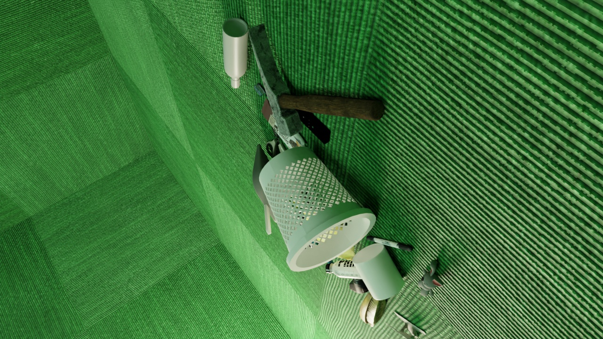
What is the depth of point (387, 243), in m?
0.86
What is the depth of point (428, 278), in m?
0.77
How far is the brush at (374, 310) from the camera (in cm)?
107.3
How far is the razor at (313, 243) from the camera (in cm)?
108.1
